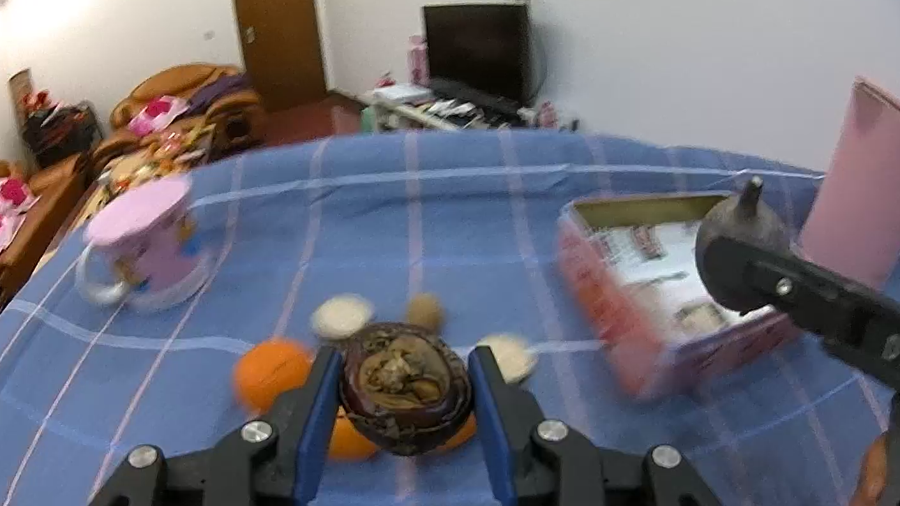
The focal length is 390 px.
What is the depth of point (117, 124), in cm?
280.2
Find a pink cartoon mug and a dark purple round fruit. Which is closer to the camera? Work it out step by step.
Pink cartoon mug: pixel (144, 230), depth ≈ 23.6 cm
Dark purple round fruit: pixel (406, 388), depth ≈ 9.5 cm
Compare the depths: 9.5 < 23.6
Answer: dark purple round fruit
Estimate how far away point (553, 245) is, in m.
0.30
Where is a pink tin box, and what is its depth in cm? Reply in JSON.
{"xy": [626, 253], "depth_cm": 28.2}
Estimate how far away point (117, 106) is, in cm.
284.1
